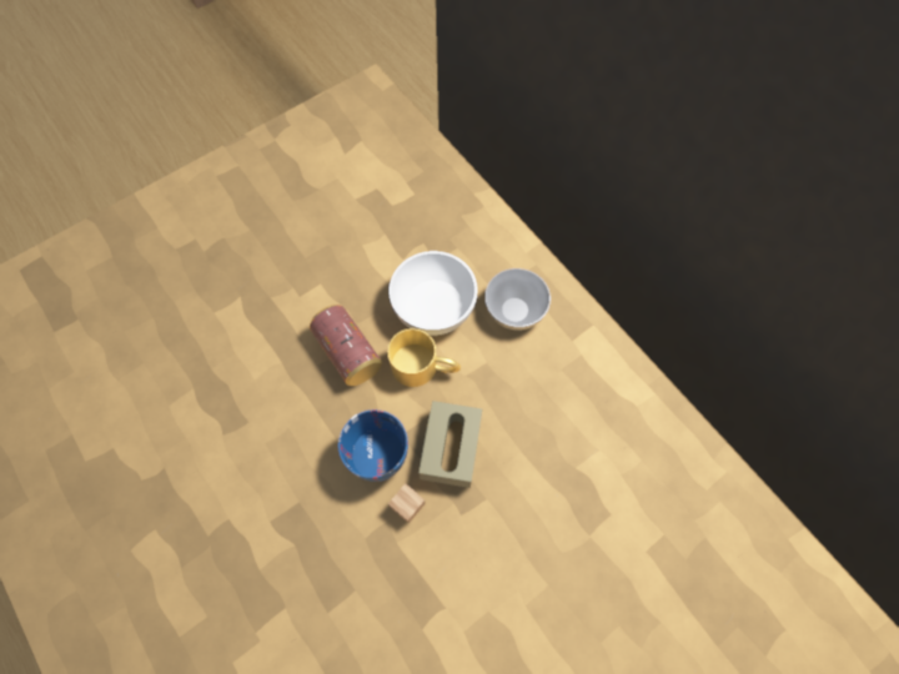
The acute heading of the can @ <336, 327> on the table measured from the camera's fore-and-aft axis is 35°.
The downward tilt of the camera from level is 67°.
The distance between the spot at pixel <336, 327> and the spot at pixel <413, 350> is 133 mm.
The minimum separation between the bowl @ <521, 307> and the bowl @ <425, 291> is 15 mm.
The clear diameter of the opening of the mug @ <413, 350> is 71 mm.
